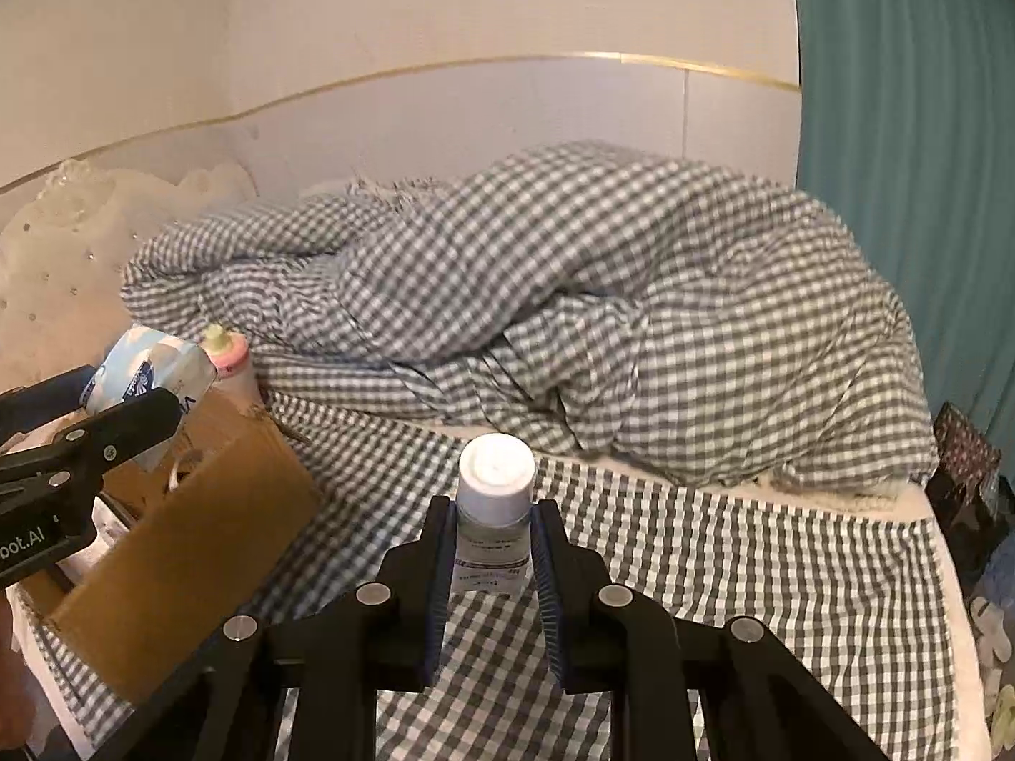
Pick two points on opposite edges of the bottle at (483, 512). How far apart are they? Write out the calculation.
Real size ≈ 1.9 cm
Edges: (457, 511), (529, 516)
Size in pixels = √((529 - 457)² + (516 - 511)²) = 72 px
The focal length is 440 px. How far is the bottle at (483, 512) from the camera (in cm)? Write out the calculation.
Distance from the camera = focal length × real size / size in pixels = 440 × 1.9 / 72 = 11.6 cm
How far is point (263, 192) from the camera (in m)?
1.548
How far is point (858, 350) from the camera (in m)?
0.360
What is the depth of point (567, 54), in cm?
95.1
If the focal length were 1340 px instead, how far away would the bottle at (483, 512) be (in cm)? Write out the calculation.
Distance from the camera = focal length × real size / size in pixels = 1340 × 1.9 / 72 = 35.4 cm
